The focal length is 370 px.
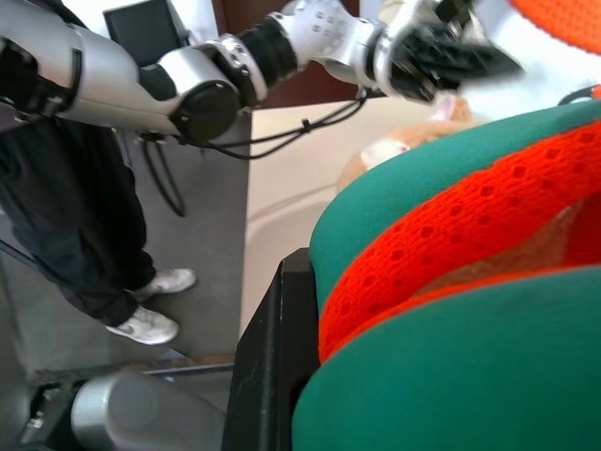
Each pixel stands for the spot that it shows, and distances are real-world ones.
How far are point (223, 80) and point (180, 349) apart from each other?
961mm

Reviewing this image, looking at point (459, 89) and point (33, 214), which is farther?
point (33, 214)

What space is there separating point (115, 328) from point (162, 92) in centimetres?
100.7

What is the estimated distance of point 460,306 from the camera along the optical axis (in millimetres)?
54

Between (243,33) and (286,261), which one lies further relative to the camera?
(243,33)

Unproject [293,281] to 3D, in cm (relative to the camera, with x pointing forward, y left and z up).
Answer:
(7.3, 0.0, -1.1)

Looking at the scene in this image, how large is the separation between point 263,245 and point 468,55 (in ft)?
0.811

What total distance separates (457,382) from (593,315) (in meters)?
0.021

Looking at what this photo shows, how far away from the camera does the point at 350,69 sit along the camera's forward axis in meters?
0.375

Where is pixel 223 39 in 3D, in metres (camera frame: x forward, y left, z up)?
(0.342, 0.067, 0.172)

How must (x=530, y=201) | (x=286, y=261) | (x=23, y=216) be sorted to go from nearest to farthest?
(x=530, y=201) < (x=286, y=261) < (x=23, y=216)

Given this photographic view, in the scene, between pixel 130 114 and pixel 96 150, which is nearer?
pixel 130 114

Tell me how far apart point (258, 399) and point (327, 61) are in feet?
1.238

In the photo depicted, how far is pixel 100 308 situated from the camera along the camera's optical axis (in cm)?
102.0

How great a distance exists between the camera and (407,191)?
0.214ft

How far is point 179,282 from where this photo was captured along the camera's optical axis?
1251mm

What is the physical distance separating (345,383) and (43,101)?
288 millimetres

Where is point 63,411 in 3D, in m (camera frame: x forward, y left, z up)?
(0.318, 0.202, -0.161)

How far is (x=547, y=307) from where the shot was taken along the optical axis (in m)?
0.052

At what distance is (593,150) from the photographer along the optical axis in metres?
0.055

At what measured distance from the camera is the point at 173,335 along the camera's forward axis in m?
1.130

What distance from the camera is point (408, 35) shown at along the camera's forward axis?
1.034ft

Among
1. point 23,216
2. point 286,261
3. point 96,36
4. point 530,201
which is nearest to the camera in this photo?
point 530,201
